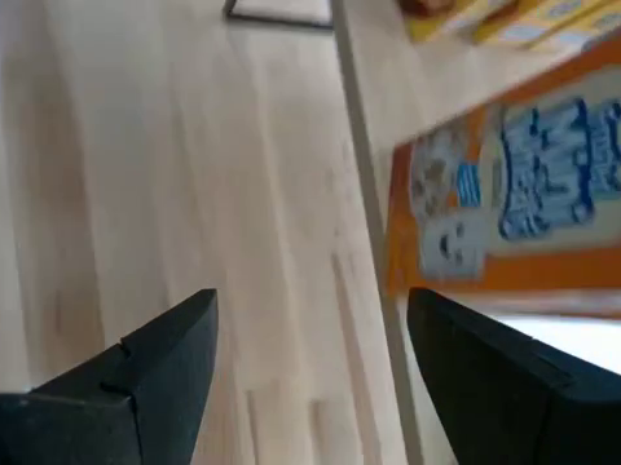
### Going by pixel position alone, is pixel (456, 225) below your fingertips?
no

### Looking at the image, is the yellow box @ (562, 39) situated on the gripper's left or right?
right

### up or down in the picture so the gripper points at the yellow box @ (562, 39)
up

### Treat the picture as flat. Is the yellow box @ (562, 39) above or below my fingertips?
above

